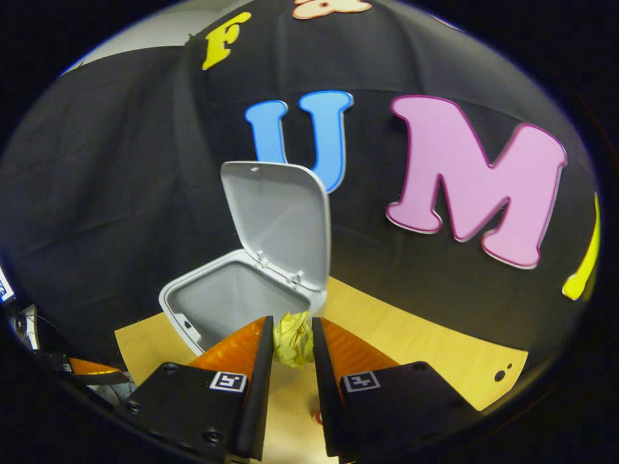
The picture puts the crumpled paper @ <293, 337> at a depth of 12.1 cm.
The picture puts point <255, 282> at a depth of 38.4 cm.
The picture puts the bin @ <232, 299> at a depth of 39.4 cm.
The picture puts point <346, 149> at a depth of 41.8 cm.
